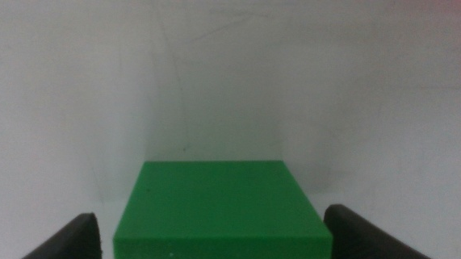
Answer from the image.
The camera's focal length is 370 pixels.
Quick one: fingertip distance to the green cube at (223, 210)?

Close to 1.0 inches.

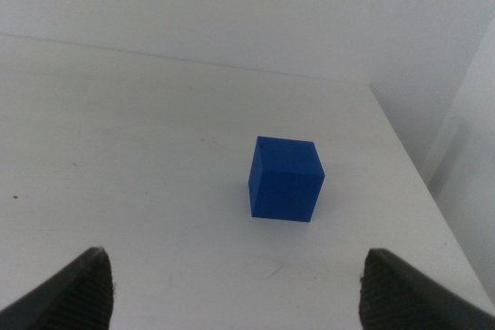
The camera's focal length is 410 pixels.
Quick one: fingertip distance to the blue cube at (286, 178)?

Close to 8.6 inches.

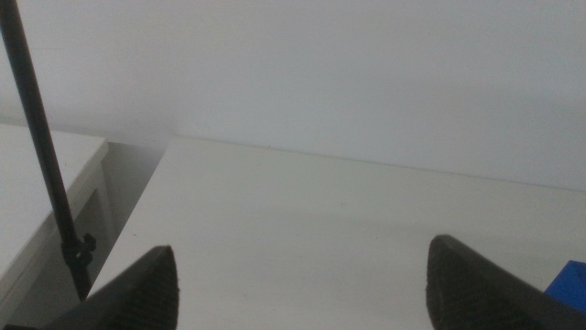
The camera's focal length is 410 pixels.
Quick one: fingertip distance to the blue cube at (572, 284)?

Close to 14.6 inches.

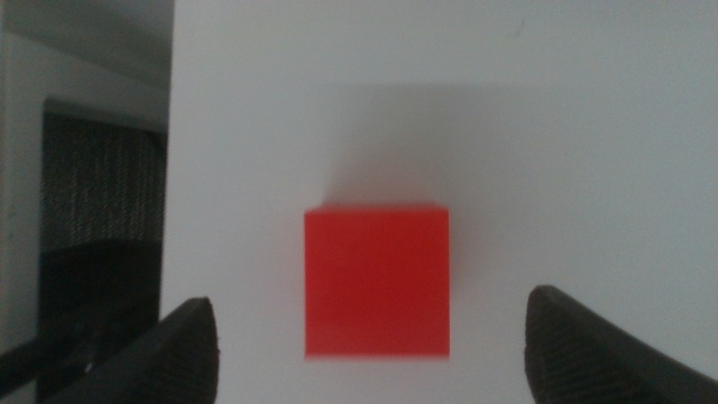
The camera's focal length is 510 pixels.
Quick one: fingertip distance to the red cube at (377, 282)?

Close to 2.1 inches.

